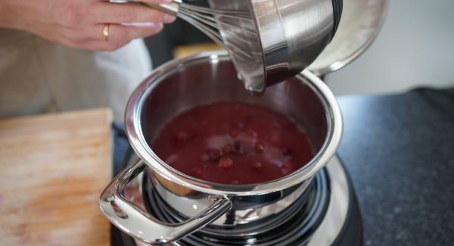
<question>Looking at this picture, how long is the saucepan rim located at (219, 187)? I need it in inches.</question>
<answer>About 8.1 inches, I think.</answer>
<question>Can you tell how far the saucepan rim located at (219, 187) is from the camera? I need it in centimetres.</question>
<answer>56.0 centimetres or so.</answer>
